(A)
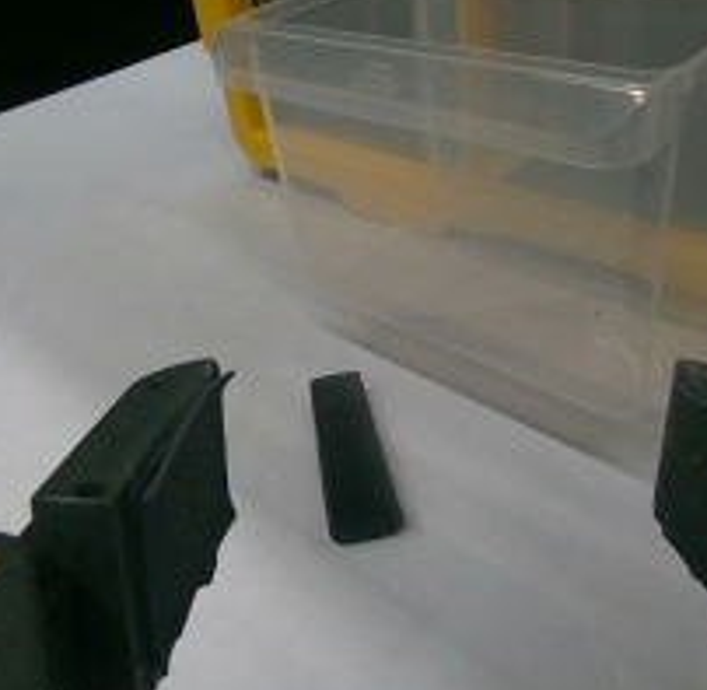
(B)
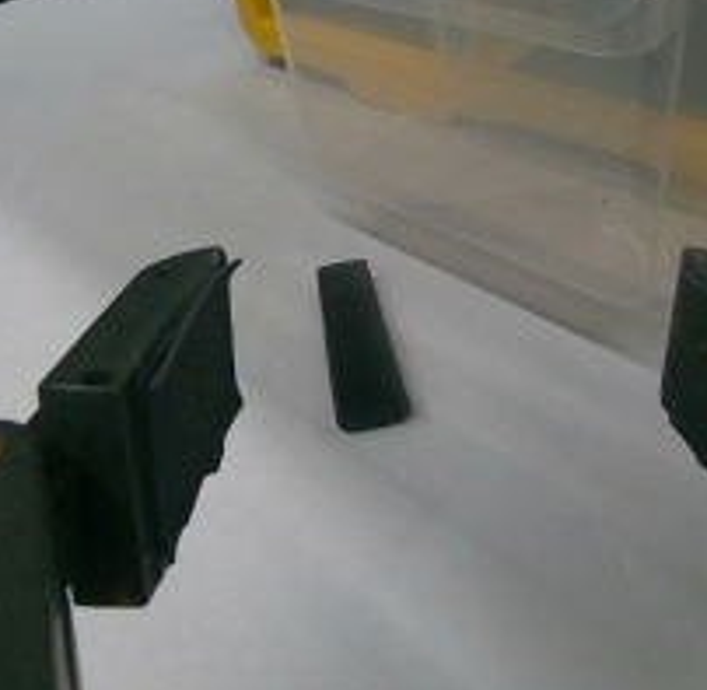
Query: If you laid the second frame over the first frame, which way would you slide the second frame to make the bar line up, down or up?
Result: down
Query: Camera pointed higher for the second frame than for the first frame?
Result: no
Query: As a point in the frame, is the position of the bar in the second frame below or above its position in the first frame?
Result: above
